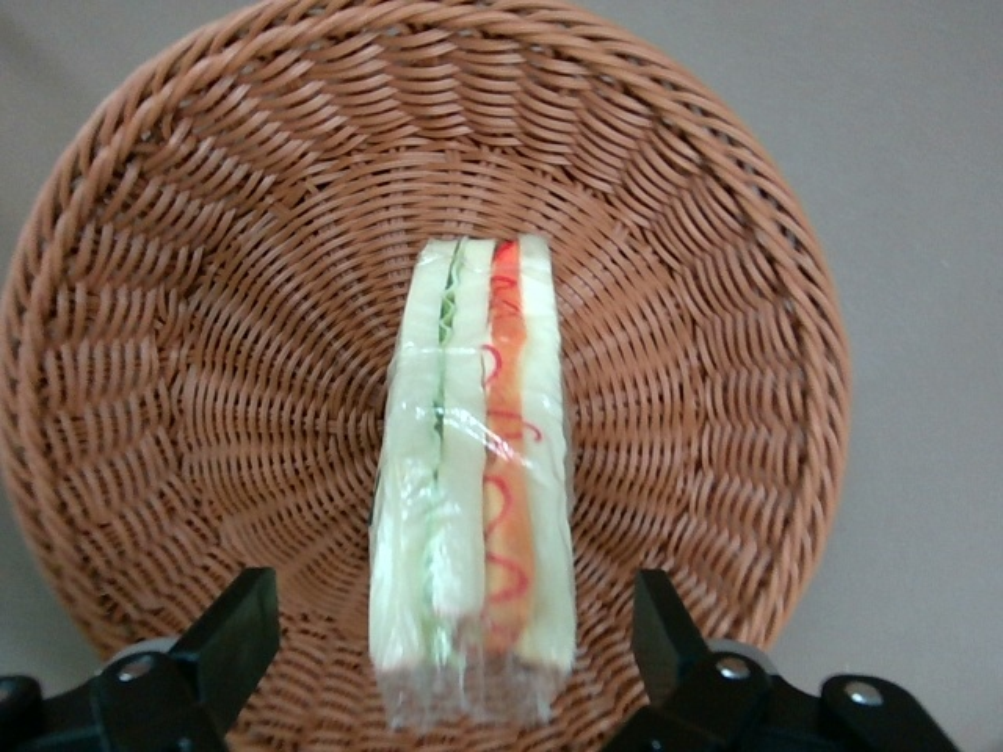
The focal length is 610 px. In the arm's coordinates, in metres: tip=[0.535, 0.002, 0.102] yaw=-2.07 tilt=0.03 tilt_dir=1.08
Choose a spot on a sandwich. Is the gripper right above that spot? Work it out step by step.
Sandwich: pixel (472, 478)
Spot straight below the gripper: (460, 578)
Error right in the image ~ 0.004 m
Error up in the image ~ 0.028 m
Image right, in the arm's axes = (cos(yaw), sin(yaw)) = (cos(-2.07), sin(-2.07)) = (-0.479, -0.878)
Image up, in the arm's axes = (-sin(yaw), cos(yaw)) = (0.878, -0.479)
Move = error right * image right + error up * image up = 0.004 * (-0.479, -0.878) + 0.028 * (0.878, -0.479) = (0.023, -0.017) m
New position = tip + move = (0.535, 0.002) + (0.023, -0.017) = (0.558, -0.015) m
Length of the move = sqrt(0.023**2 + (-0.017)**2) = 0.029 m
Lined up (within 0.02 m)? 0.029 >= 0.02, so no
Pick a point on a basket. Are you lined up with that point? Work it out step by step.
Basket: pixel (204, 315)
Spot straight below the gripper: (460, 578)
Error right in the image ~ -0.112 m
Error up in the image ~ 0.067 m
Image right, in the arm's axes = (cos(yaw), sin(yaw)) = (cos(-2.07), sin(-2.07)) = (-0.479, -0.878)
Image up, in the arm's axes = (-sin(yaw), cos(yaw)) = (0.878, -0.479)
Move = error right * image right + error up * image up = -0.112 * (-0.479, -0.878) + 0.067 * (0.878, -0.479) = (0.112, 0.066) m
New position = tip + move = (0.535, 0.002) + (0.112, 0.066) = (0.647, 0.068) m
Length of the move = sqrt(0.112**2 + 0.066**2) = 0.130 m
Lined up (within 0.02 m)? 0.130 >= 0.02, so no
